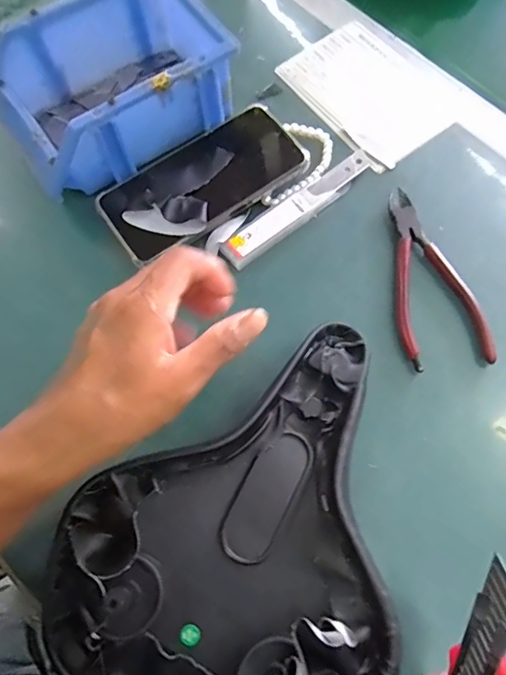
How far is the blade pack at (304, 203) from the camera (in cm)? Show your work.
Opposite edges: (226, 259), (368, 157)
Actual span across the line of sight ≈ 14.4 cm
Span in the image = √((368 − 226)² + (259 − 157)²) = 175 px
Focal length ≈ 480 px
Depth = focal length × actual span / span in the image = 480 × 14.4 / 175 = 39.5 cm
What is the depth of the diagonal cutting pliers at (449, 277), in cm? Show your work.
Opposite edges: (394, 190), (492, 364)
Actual span across the line of sight ≈ 15.9 cm
Span in the image = √((492 − 394)² + (364 − 190)²) = 200 px
Depth = focal length × actual span / span in the image = 480 × 15.9 / 200 = 38.2 cm
